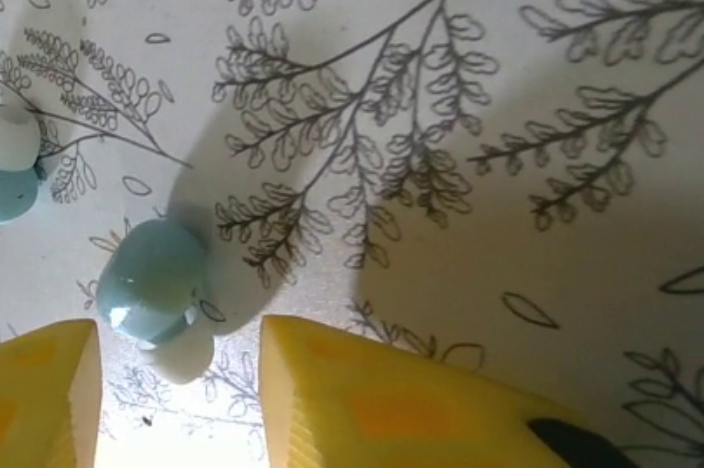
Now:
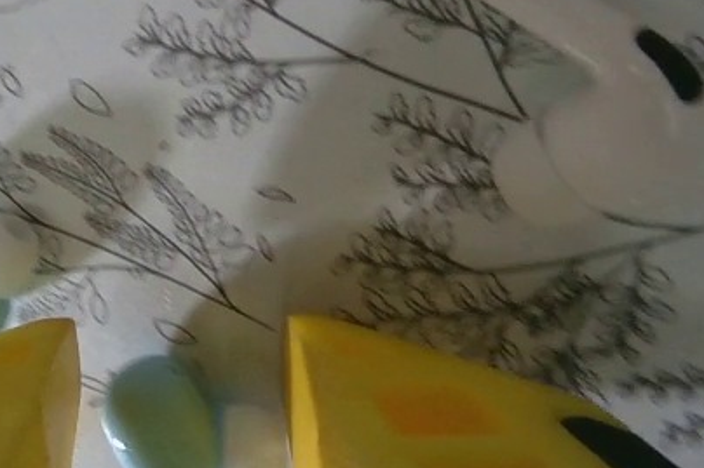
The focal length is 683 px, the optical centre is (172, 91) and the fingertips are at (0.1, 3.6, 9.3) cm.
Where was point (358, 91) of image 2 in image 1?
out of view
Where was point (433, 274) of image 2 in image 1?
[282, 79]
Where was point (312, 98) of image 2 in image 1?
out of view
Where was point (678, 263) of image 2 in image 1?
[479, 4]
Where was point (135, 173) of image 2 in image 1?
[75, 50]
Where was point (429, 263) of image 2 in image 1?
[276, 70]
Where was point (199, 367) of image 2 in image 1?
[158, 213]
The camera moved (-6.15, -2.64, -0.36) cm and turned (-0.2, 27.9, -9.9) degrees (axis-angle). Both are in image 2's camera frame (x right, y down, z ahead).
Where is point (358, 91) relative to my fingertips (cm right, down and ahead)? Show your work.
Same point in image 1: out of view, so can't triangulate
Depth by eye: about 8.6 cm
Right of the camera = (x - centre x) * depth / focal length = (358 - 172) * 8.6 / 683 = 2.3 cm
Down from the camera = (y - centre y) * depth / focal length = (91 - 91) * 8.6 / 683 = 0.0 cm
Offset = (right, down, depth) - fingertips = (2.3, 0.0, 8.6) - (0.1, 3.6, 9.3) = (2.2, -3.6, -0.7) cm
Between the fingers? no
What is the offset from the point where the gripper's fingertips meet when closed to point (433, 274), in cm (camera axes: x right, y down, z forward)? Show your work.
Same point in image 1: (282, 79)
Lens distortion: small
Corrected for the turn = (282, 79) rotated by (0.2, -27.9, 9.9) degrees = (-57, 66)
Shift in x = -57 - 433 = -490 px
Pixels from centre = -57 - 172 = -229 px
Depth = (focal length * move right - pixels from centre * move ahead) / shift = (683 * (-6.15) - (-229) * (-0.36)) / (-490) = (-4200.45 - 82.44) / (-490) = -4282.89 / (-490) = 8.7 cm
Right of the camera = (x - centre x) * depth / focal length = (433 - 172) * 8.7 / 683 = 3.3 cm
Down from the camera = (y - centre y) * depth / focal length = (274 - 91) * 8.7 / 683 = 2.3 cm
Offset = (right, down, depth) - fingertips = (3.3, 2.3, 8.7) - (0.1, 3.6, 9.3) = (3.2, -1.3, -0.6) cm
Between the fingers? maybe
